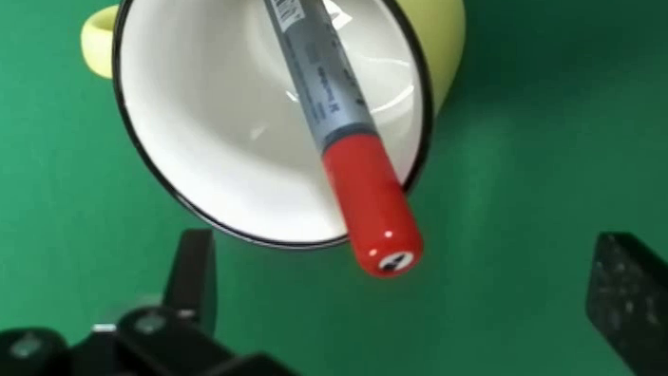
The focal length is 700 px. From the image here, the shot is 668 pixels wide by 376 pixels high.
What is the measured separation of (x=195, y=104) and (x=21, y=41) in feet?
0.489

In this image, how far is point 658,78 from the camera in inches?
9.52

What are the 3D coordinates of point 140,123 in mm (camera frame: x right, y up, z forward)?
(-60, 20, 210)

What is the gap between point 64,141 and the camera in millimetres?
345

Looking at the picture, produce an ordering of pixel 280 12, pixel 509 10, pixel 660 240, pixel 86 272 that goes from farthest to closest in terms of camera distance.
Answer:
pixel 86 272 > pixel 660 240 > pixel 509 10 > pixel 280 12

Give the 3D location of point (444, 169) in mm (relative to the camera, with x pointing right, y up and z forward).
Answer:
(43, 8, 283)

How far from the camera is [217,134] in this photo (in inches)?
8.99

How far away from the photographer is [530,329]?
30.7cm

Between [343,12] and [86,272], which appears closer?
[343,12]

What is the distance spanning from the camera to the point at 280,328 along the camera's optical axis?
357 mm

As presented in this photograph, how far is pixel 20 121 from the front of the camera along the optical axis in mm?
348

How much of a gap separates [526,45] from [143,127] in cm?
13.5

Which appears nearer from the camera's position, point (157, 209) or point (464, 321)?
point (464, 321)

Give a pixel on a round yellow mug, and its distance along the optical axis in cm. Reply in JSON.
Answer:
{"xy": [205, 76], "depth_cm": 22.9}

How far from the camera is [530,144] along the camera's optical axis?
0.876ft

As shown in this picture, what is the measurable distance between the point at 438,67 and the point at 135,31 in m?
0.089

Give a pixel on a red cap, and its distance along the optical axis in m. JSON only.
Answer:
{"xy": [372, 204], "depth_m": 0.178}

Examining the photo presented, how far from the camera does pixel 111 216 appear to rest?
0.359m

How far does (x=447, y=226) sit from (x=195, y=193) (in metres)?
0.121
